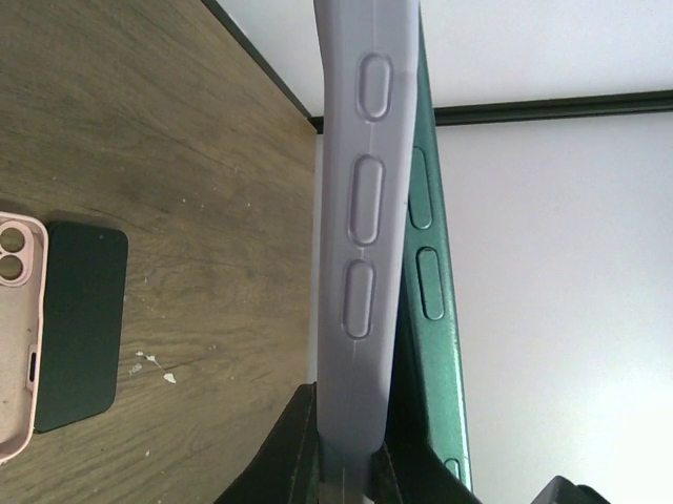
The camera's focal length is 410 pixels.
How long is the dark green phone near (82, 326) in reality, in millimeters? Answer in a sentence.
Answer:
The longest measurement of the dark green phone near (82, 326) is around 146 millimeters.
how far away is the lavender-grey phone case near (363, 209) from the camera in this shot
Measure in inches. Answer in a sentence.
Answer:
The lavender-grey phone case near (363, 209) is at a depth of 2.2 inches.
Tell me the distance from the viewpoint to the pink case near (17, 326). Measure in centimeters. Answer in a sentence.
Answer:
In this image, the depth of the pink case near (17, 326) is roughly 26.2 centimeters.
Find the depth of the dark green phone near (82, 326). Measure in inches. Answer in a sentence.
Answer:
Seen from the camera, the dark green phone near (82, 326) lies at a depth of 12.0 inches.
